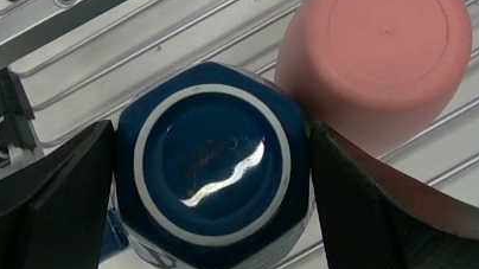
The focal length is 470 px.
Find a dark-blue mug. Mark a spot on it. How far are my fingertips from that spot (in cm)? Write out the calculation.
Where the fingertips would meet: pixel (210, 127), depth: about 14.9 cm
Dark-blue mug: pixel (211, 171), depth: about 13.0 cm
Ahead = object depth - fingertip depth = 13.0 - 14.9 = -1.9 cm
Right of the fingertips: about 0.1 cm
Down from the fingertips: about 1.0 cm
Total distance = sqrt(ahead^2 + right^2 + down^2) = sqrt((-1.9)^2 + 0.1^2 + 1.0^2) = 2.1 cm
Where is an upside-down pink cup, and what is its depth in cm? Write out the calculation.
Pixel: (383, 45)
Edges: (305, 1), (453, 95)
Size in pixels = sqrt((453 - 305)^2 + (95 - 1)^2) = 175 px
True size: about 5.6 cm
Distance = focal length * true size / size in pixels = 470 * 5.6 / 175 = 15.0 cm
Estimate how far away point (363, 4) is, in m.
0.150
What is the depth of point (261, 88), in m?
0.141
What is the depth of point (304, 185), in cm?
10.2
